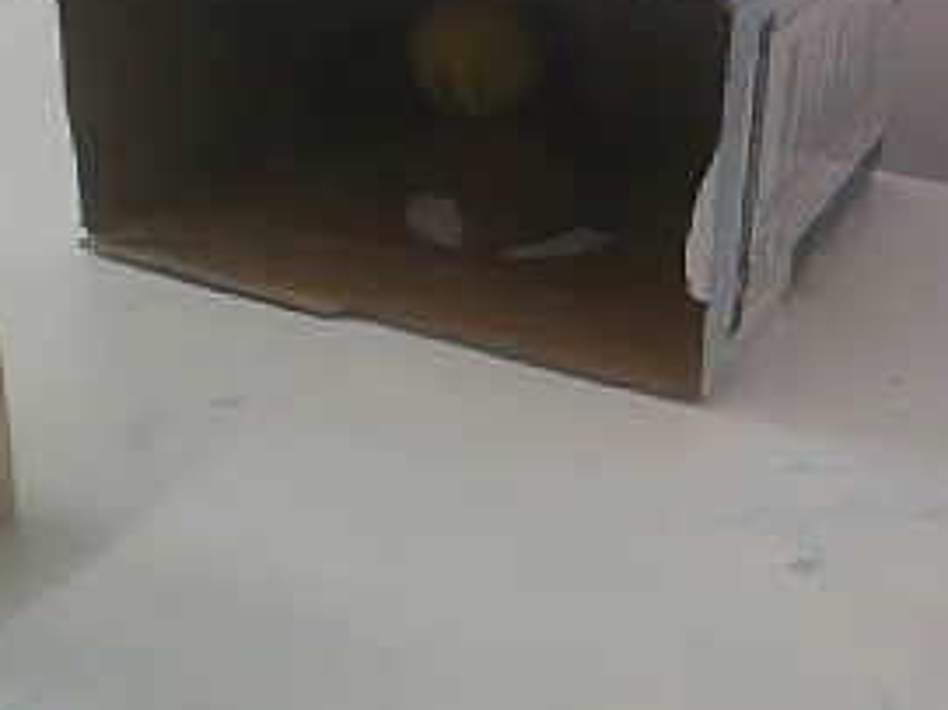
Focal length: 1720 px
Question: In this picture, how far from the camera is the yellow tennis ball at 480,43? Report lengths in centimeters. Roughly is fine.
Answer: 73 cm.

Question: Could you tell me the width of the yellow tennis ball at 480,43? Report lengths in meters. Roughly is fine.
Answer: 0.05 m.

